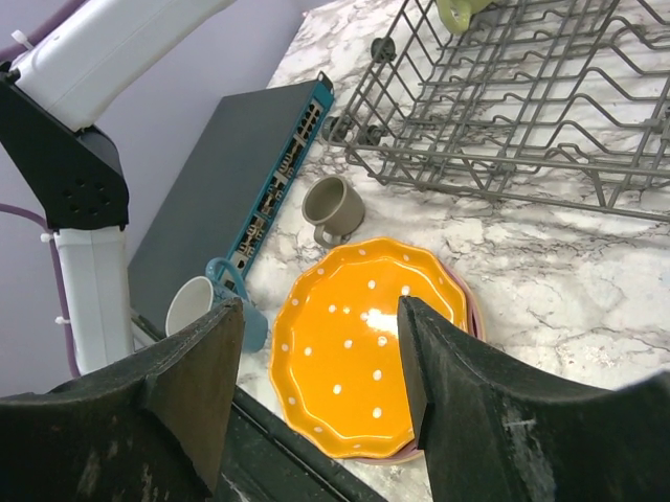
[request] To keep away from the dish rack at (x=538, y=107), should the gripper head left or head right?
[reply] left
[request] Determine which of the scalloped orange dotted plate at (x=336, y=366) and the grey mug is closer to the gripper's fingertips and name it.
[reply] scalloped orange dotted plate
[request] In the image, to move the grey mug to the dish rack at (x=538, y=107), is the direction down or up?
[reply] up
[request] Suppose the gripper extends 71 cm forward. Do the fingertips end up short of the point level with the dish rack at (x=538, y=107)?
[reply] Nope.
